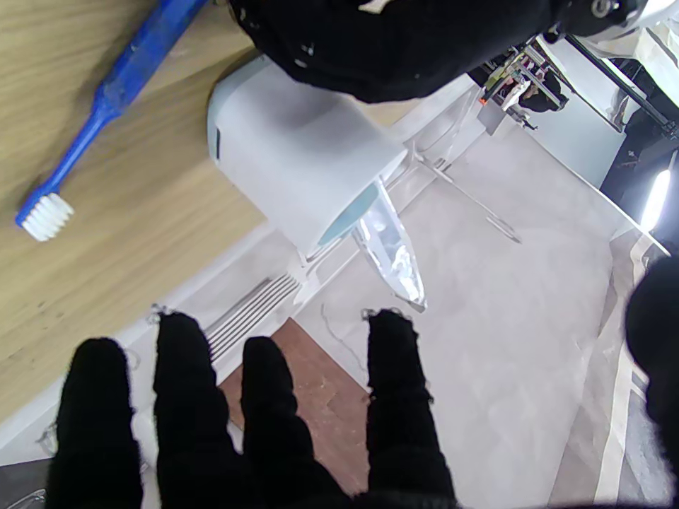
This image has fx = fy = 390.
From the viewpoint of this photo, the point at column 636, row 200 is 335 cm away.
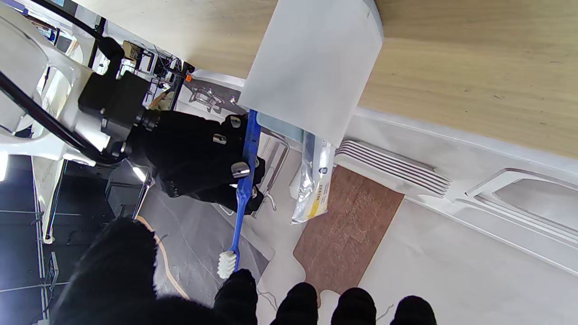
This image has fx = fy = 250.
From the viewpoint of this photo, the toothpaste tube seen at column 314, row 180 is 23 cm away.
